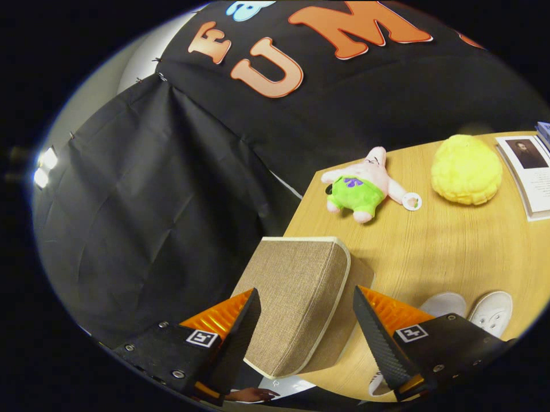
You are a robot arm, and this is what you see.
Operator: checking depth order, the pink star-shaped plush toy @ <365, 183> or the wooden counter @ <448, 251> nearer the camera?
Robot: wooden counter
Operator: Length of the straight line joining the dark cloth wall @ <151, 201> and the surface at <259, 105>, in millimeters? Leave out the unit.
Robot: 772
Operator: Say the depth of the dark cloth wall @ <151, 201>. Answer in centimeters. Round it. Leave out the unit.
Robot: 81
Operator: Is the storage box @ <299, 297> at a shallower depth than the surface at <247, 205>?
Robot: yes
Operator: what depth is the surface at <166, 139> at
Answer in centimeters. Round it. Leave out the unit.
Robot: 89
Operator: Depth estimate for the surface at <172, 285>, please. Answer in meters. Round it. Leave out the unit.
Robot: 0.77
